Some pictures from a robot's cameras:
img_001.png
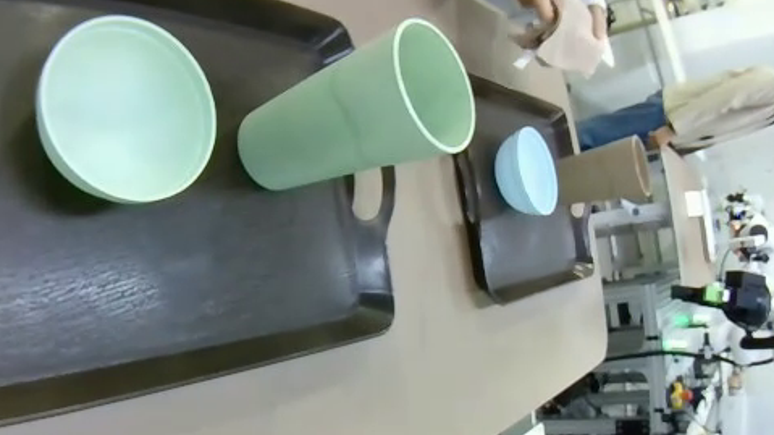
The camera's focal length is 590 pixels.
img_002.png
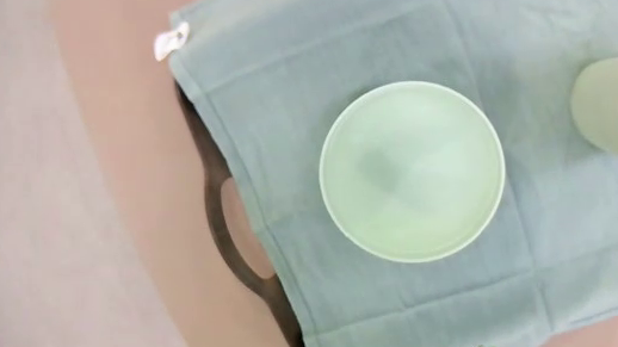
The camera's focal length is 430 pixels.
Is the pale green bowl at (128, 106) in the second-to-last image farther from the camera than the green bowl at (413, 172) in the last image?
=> Yes
